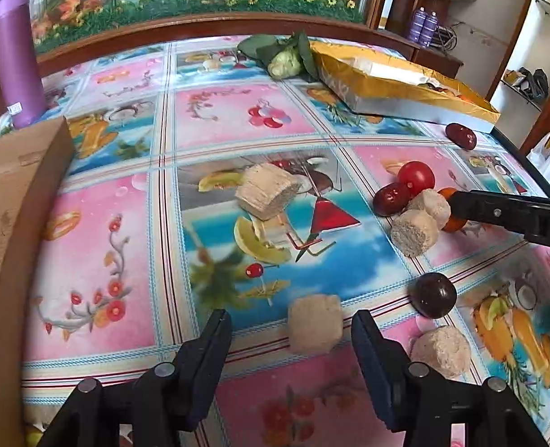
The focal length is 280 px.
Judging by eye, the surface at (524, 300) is 14 cm from the camera.
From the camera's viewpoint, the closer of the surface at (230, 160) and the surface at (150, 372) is the surface at (150, 372).
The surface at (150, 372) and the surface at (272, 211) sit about 11 cm from each other.
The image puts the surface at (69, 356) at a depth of 10 cm.
